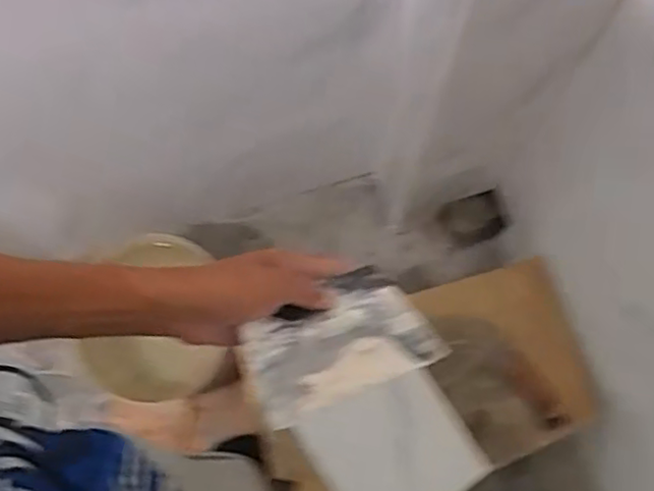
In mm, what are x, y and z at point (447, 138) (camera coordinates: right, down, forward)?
(199, -178, 1086)

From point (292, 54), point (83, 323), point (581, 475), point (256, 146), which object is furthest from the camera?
point (581, 475)

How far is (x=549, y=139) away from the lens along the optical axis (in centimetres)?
99.3

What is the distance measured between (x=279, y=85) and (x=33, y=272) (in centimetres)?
63.4

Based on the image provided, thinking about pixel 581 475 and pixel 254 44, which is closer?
pixel 254 44

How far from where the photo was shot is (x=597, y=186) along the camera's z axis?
994 millimetres

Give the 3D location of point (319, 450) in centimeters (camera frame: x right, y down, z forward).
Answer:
(-1.3, 37.2, 119.9)

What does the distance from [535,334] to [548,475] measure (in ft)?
1.345

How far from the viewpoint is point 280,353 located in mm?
479

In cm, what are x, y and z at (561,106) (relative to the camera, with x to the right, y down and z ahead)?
(33.6, -19.9, 93.0)

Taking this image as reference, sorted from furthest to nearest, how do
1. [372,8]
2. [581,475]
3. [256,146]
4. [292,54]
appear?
[581,475] > [256,146] > [292,54] > [372,8]

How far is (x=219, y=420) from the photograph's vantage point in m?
1.350

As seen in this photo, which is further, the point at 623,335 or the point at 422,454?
the point at 422,454

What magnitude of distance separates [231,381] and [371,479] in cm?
34.3

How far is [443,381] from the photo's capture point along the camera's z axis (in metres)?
1.148

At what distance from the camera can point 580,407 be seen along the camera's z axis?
1.139m

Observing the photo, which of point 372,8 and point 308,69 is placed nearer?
point 372,8

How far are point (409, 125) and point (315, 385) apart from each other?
2.266 ft

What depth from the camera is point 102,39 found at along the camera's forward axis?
2.349ft

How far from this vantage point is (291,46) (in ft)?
3.093

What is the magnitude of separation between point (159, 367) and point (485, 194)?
744 mm

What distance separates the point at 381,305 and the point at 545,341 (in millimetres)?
744

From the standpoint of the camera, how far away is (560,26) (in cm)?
80.3
